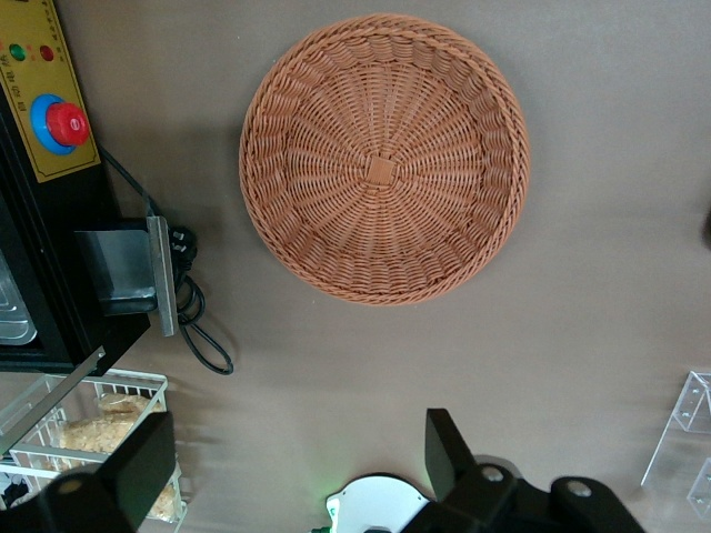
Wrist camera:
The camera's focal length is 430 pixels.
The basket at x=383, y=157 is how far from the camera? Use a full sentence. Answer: By my estimate, the basket at x=383, y=157 is 46.5 centimeters from the camera.
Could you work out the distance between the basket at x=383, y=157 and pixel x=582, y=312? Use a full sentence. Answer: The basket at x=383, y=157 and pixel x=582, y=312 sit about 31.8 centimeters from each other.
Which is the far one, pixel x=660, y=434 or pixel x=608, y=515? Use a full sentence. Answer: Comparing how far pixel x=660, y=434 and pixel x=608, y=515 are from the camera, the farther is pixel x=660, y=434.
